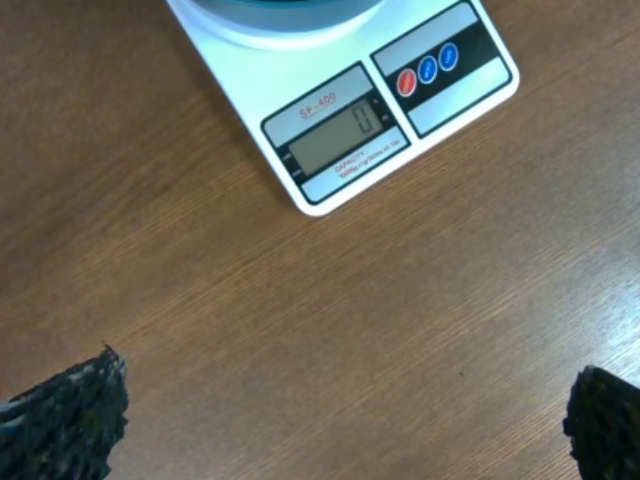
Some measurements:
Aim at the scale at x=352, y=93 image vertical direction = up
fingertip plane to the scale (millimeters) = 204
